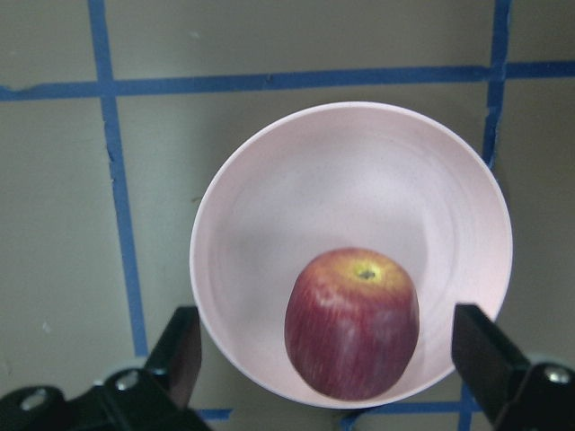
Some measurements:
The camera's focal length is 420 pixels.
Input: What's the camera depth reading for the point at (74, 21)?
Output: roughly 24.5 centimetres
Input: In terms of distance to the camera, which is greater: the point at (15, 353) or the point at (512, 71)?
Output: the point at (15, 353)
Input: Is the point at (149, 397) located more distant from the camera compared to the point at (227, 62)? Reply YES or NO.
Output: NO
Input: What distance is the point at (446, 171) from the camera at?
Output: roughly 25.2 centimetres
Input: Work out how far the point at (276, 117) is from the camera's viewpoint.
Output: roughly 25.9 centimetres
